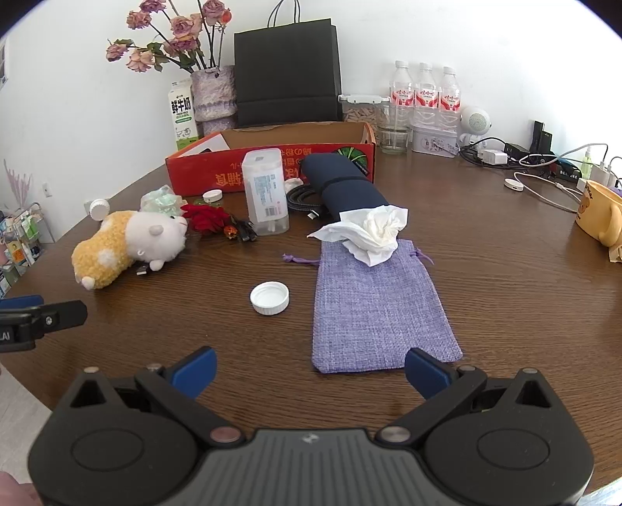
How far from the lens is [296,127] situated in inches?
21.55

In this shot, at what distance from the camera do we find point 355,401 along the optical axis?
0.161 meters

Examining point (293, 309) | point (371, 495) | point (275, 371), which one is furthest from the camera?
point (293, 309)

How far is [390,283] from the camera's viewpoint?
0.235 metres

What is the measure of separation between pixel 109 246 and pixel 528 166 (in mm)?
772

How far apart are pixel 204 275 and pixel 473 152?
69.1 centimetres

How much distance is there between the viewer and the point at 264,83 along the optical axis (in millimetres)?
575

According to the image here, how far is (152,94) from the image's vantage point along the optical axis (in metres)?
0.710

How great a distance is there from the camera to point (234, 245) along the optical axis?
302 mm

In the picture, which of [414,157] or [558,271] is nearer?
[558,271]

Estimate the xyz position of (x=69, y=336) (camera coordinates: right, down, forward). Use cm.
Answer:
(-24.0, 5.5, 20.5)

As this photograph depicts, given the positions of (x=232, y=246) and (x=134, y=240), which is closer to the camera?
(x=134, y=240)

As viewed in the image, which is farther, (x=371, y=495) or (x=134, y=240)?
(x=134, y=240)

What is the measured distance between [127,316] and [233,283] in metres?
0.107

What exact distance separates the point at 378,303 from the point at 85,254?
287mm

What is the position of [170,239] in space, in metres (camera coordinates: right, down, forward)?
(-0.139, -0.041, 0.257)

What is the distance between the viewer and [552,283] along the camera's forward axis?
224 millimetres

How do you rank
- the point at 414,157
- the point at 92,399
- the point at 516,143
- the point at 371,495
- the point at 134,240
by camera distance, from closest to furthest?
1. the point at 371,495
2. the point at 92,399
3. the point at 134,240
4. the point at 414,157
5. the point at 516,143

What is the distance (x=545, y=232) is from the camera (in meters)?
0.304

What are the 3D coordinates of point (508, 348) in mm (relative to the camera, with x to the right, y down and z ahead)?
(147, 51, 176)

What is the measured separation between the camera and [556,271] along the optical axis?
9.47 inches

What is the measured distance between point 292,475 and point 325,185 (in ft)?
0.957

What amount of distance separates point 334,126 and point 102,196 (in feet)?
3.640
